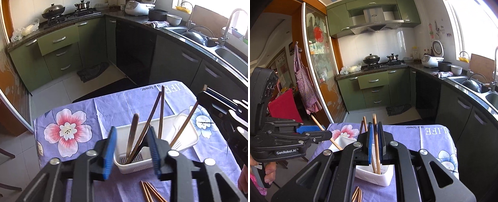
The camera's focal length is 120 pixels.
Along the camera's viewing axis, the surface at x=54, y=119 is 0.372m out.
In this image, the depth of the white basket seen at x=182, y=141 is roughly 0.176m.
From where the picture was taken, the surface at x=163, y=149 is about 0.082m away.
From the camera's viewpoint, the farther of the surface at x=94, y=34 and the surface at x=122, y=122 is the surface at x=94, y=34.
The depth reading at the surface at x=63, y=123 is 0.364m.
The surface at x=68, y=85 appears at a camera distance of 1.532m.
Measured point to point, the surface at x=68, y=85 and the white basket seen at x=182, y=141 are 1.619m apart.
